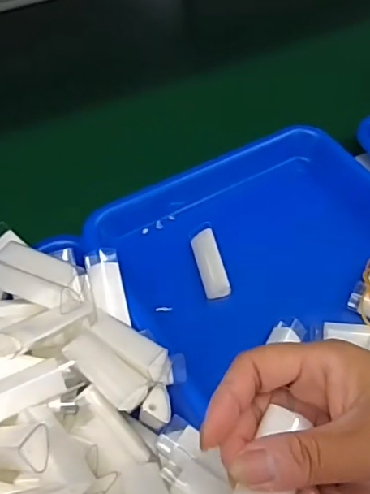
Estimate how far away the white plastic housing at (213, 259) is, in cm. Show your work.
Edge pixels: (200, 231), (221, 299)
True size ≈ 5.7 cm
Apparent size = √((221 − 200)² + (299 − 231)²) = 71 px
Focal length ≈ 510 px
Distance from the camera = focal length × true size / apparent size = 510 × 5.7 / 71 = 40.9 cm
